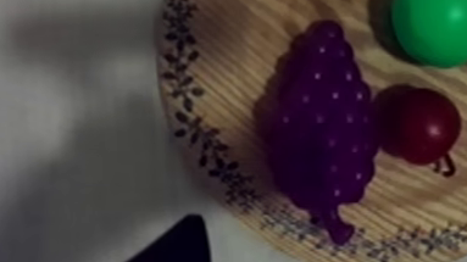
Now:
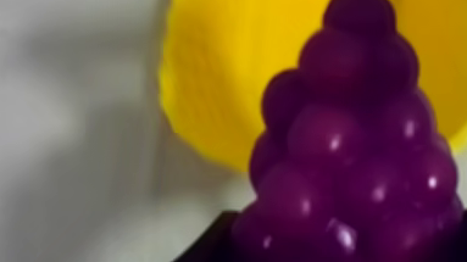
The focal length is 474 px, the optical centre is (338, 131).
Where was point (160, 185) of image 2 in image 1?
out of view
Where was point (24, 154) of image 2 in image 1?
out of view
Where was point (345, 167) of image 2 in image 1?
moved
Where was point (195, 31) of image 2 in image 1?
out of view
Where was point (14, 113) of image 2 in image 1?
out of view
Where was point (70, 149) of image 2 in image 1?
out of view
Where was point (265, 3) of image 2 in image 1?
out of view
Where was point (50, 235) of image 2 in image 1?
out of view
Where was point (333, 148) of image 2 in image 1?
moved
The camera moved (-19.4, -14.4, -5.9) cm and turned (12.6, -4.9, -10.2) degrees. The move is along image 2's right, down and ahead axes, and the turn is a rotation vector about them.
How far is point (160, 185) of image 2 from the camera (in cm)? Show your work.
Same point in image 1: out of view, so can't triangulate
Depth by eye ≈ 35.9 cm
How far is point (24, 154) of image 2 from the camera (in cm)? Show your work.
Same point in image 1: out of view, so can't triangulate
Depth by eye ≈ 34.8 cm
